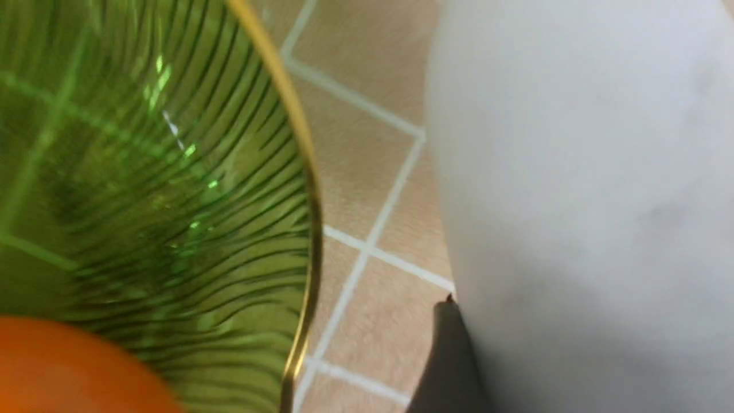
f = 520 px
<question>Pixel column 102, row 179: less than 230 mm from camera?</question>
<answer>yes</answer>
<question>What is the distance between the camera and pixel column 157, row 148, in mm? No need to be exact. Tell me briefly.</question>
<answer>It's about 154 mm away.</answer>
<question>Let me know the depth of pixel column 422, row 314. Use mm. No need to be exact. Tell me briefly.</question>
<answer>Roughly 176 mm.</answer>
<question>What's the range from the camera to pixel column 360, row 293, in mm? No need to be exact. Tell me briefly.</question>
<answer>I'd say 173 mm.</answer>
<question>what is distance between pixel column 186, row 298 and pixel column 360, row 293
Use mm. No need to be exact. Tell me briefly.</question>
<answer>About 54 mm.</answer>
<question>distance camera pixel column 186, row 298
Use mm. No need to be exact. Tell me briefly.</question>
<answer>Pixel column 186, row 298 sits about 158 mm away.</answer>
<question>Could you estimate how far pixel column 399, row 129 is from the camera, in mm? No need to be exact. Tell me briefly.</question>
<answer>174 mm, roughly.</answer>
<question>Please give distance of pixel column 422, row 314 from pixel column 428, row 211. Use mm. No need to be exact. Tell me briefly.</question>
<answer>They're about 35 mm apart.</answer>
